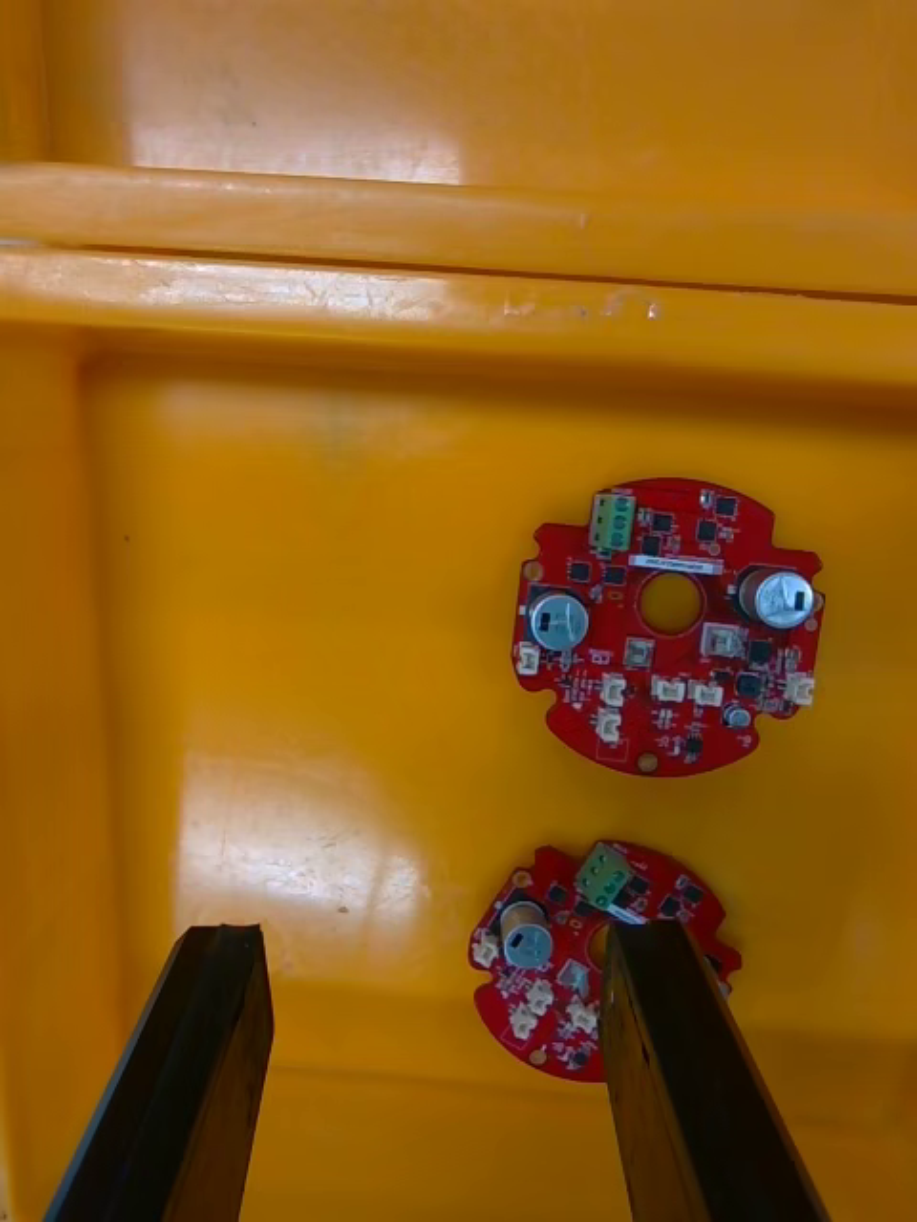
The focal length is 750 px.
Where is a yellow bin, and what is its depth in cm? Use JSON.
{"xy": [287, 384], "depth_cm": 22.5}
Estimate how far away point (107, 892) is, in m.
0.272
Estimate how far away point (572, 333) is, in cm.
15.5
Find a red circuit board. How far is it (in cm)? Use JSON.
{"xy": [705, 694], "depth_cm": 22.7}
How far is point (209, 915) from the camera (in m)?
0.277
